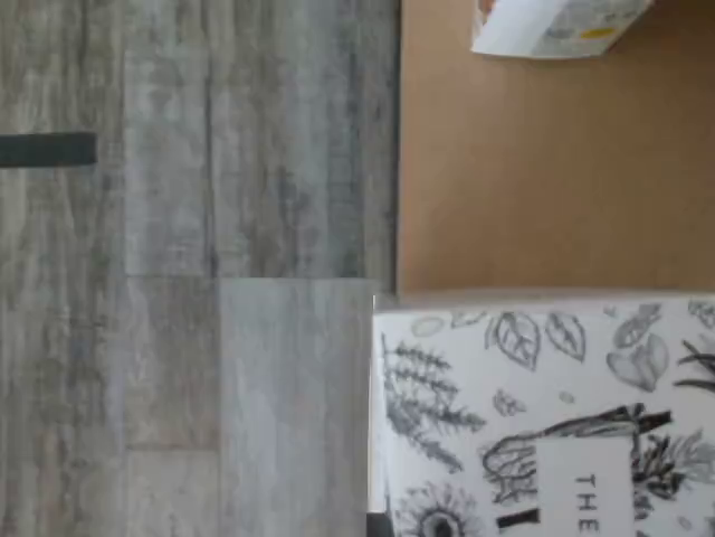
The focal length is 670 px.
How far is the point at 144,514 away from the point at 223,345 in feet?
0.343

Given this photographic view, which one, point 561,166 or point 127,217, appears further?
point 127,217

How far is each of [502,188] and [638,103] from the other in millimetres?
71

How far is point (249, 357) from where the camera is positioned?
38.1 centimetres

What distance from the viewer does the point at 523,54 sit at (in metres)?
0.297

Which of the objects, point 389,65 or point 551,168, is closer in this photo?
point 551,168

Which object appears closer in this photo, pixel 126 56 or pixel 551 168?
pixel 551 168

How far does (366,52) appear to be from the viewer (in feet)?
1.245

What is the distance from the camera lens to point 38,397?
1.256 feet

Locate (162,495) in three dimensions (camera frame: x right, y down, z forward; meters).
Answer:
(-0.115, 0.120, 0.382)

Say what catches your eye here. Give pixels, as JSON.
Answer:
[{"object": "box", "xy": [546, 414]}]

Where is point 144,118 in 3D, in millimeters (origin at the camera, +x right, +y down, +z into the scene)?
(-125, -91, 381)

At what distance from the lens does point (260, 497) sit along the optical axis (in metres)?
0.382

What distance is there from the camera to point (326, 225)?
0.381 metres

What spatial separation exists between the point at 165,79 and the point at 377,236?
14.7 centimetres

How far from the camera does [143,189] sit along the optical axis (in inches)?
15.00

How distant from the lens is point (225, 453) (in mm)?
382

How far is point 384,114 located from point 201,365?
17.5cm
